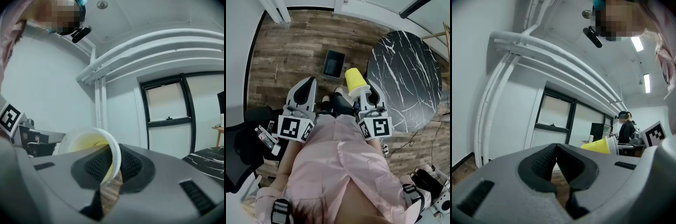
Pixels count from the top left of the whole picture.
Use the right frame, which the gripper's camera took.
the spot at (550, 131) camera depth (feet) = 5
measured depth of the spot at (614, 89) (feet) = 9
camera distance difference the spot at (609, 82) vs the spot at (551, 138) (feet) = 3
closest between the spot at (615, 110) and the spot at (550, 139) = spot at (550, 139)
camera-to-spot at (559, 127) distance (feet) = 5
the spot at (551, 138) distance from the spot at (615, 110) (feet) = 9
